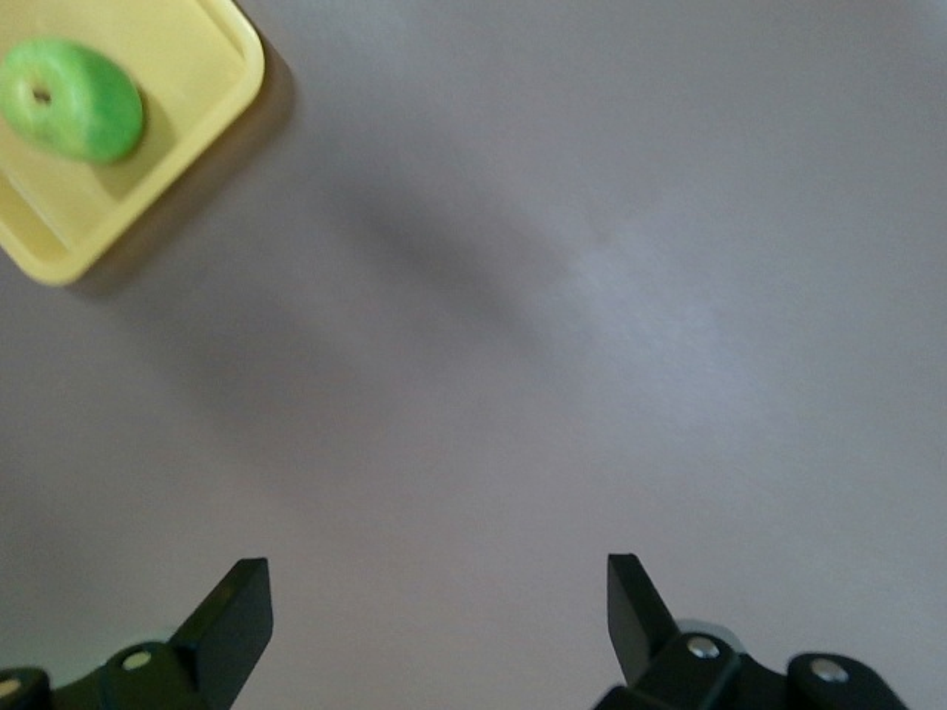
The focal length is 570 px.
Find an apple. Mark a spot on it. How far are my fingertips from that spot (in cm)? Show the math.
Where the fingertips would meet: at (439, 565), depth ≈ 16.4 cm
Apple: at (70, 101), depth ≈ 37.8 cm
Forward = object depth - fingertip depth = 37.8 - 16.4 = 21.4 cm
Right of the fingertips ≈ -26.0 cm
Down from the fingertips ≈ -23.0 cm
Total distance = √(forward² + right² + down²) = √(21.4² + (-26.0)² + (-23.0)²) = 40.8 cm
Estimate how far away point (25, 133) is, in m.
0.39
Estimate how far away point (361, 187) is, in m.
0.43
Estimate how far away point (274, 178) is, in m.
0.44
